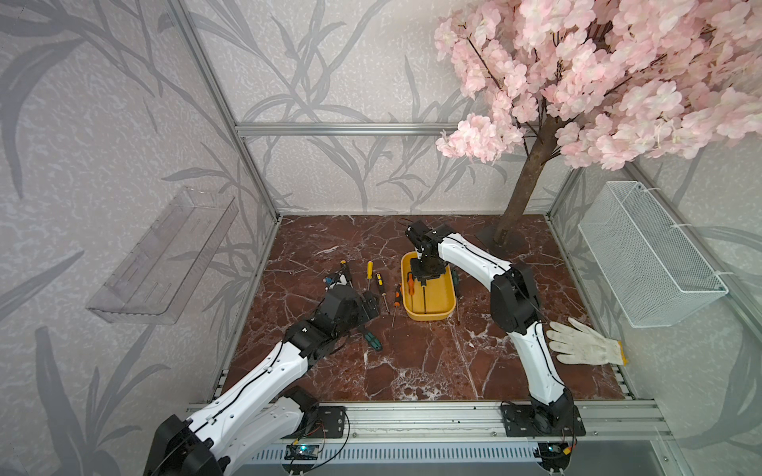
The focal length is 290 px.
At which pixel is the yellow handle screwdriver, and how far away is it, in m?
(370, 266), 1.045 m
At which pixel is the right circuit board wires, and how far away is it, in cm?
(555, 456), 73.0 cm
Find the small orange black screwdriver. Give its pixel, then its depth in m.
(398, 289), 0.982 m
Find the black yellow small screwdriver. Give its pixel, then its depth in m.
(380, 281), 1.002 m
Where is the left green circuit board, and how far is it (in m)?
(297, 452), 0.716 m
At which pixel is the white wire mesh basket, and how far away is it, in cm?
(650, 265), 64.3 cm
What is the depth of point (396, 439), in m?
0.730
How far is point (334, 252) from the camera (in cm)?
111.2
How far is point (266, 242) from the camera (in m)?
1.198
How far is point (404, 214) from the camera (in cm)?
124.4
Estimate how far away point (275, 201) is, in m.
1.211
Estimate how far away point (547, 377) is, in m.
0.633
